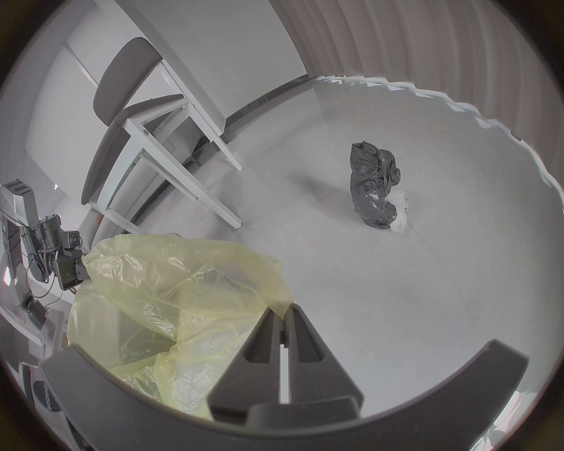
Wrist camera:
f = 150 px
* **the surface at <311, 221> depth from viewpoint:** 38.5 centimeters
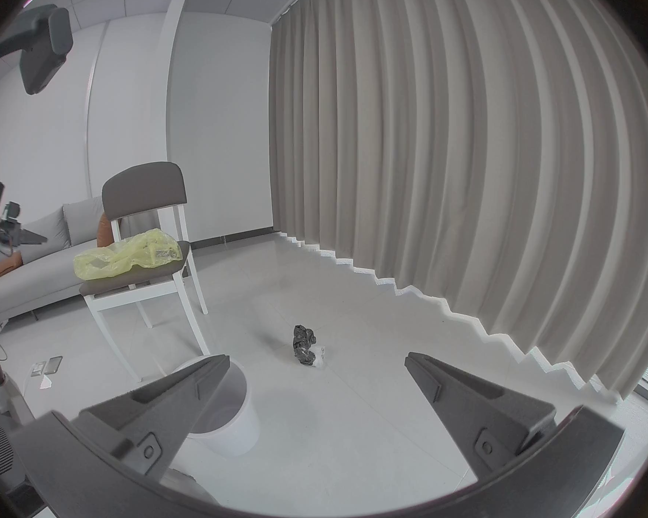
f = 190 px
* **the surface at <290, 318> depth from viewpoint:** 95.3 centimeters
